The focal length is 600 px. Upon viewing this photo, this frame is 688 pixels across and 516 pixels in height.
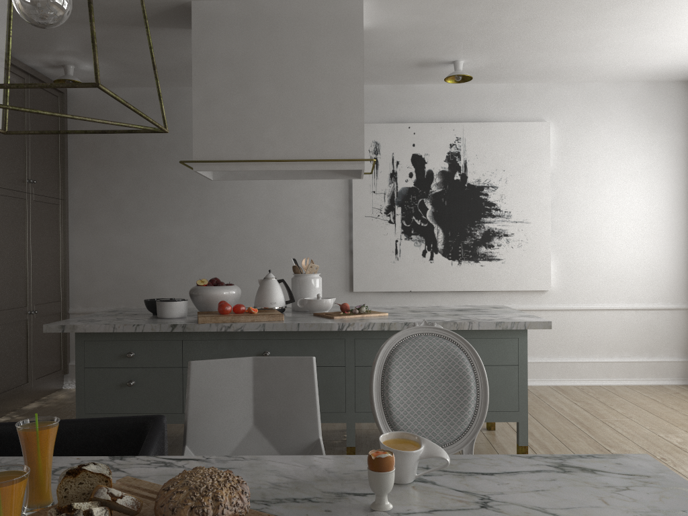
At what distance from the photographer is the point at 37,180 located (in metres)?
4.32

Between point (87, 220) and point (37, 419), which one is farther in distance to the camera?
point (87, 220)

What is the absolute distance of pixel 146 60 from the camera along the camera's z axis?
13.4 ft

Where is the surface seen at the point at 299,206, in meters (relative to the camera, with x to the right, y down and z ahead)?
(-0.35, -0.41, 4.71)

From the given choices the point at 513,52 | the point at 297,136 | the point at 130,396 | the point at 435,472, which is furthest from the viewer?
the point at 513,52

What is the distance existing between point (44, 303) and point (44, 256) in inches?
13.5

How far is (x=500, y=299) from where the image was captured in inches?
185

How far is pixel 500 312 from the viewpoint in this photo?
3.20 m

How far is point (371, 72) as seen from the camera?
4.37 metres

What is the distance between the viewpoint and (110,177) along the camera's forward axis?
186 inches

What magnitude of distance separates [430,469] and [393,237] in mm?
3534

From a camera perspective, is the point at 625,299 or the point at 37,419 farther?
the point at 625,299

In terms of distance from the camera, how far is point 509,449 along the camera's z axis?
3155 mm

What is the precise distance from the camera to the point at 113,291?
4.73 m

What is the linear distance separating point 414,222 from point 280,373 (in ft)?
10.1

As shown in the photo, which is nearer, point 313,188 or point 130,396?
point 130,396

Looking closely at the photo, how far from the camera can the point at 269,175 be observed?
351 centimetres

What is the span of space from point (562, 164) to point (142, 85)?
3349 mm

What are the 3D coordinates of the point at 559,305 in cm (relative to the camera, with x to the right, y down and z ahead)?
(169, 37, 469)

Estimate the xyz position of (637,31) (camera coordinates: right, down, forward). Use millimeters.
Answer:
(1778, -1371, 3613)

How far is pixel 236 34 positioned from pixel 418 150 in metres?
1.95

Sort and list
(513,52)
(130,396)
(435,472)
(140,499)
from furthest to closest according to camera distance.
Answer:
(513,52), (130,396), (435,472), (140,499)

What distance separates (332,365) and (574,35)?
2.53 m
